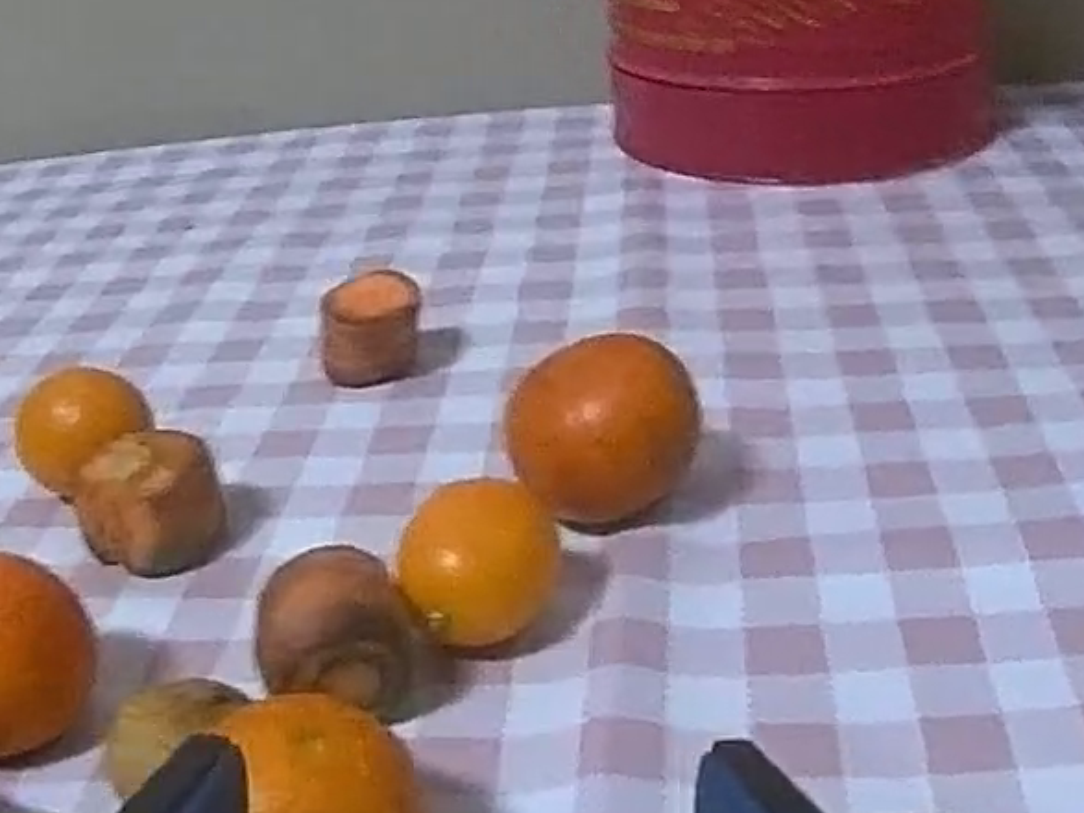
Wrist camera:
Prompt: To set a cup down as far from the stub as possible, which side of the image should it go on, right or left?
a: left b: right
Response: b

Prompt: To hold on to the stub with a single half-width crop, which side should I cut away, left or right?
a: right b: left
Response: a

